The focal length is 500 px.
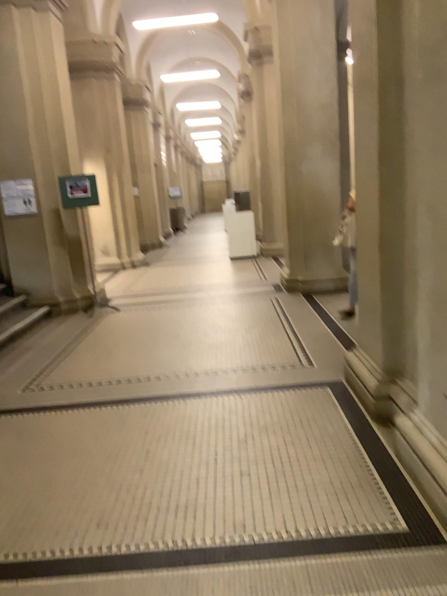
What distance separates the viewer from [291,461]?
268 cm

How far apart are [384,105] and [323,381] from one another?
1965 mm

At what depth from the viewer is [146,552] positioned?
208 cm

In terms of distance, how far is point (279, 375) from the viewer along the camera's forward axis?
3957 mm

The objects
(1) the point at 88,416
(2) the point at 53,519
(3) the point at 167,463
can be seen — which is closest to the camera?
(2) the point at 53,519

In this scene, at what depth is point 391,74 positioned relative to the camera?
2.70m

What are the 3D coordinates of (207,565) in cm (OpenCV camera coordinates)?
(-7, 107, 197)

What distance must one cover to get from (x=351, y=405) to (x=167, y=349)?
6.74 ft

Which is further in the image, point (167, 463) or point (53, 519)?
point (167, 463)

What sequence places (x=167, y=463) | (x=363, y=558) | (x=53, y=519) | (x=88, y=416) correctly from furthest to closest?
(x=88, y=416)
(x=167, y=463)
(x=53, y=519)
(x=363, y=558)

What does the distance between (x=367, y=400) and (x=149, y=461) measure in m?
1.45

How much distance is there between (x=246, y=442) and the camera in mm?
2930

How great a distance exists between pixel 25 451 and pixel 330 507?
73.6 inches

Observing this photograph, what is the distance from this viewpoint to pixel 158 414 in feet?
11.2

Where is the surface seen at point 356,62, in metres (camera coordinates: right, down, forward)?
(0.80, -1.41, 3.01)

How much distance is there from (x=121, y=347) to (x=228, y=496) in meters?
2.82

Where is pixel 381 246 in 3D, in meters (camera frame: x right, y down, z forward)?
(0.94, -0.29, 2.96)

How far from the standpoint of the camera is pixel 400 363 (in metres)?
2.81

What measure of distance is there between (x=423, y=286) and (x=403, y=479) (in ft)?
3.16

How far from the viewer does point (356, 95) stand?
3121mm

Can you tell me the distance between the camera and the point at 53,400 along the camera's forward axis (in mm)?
3812

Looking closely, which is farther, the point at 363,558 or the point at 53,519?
the point at 53,519
